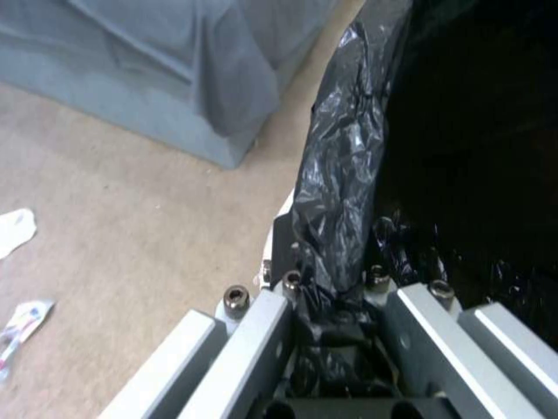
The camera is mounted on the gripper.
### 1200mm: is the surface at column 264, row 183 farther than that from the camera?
No

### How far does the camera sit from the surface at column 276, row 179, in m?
0.632m or so.

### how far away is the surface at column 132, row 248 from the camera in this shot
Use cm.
58.8cm, roughly.

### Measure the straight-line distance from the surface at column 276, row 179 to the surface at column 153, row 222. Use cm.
Approximately 27.5cm.

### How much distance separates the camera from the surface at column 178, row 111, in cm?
The camera is 61.2cm from the surface at column 178, row 111.

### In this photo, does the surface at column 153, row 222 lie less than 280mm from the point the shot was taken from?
No

